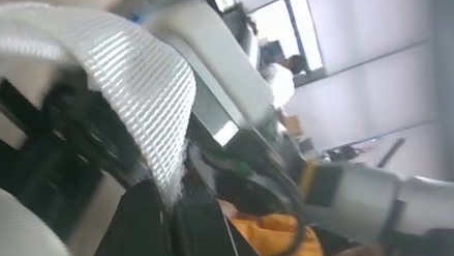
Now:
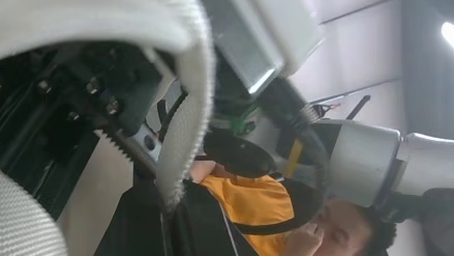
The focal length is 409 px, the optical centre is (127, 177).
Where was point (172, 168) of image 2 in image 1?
moved
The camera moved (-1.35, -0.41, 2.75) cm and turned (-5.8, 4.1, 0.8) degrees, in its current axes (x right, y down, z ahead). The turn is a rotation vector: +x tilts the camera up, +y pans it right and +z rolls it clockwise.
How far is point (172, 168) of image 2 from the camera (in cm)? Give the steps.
Same point in image 1: it moved, so can't triangulate
Estimated depth ≈ 8.0 cm
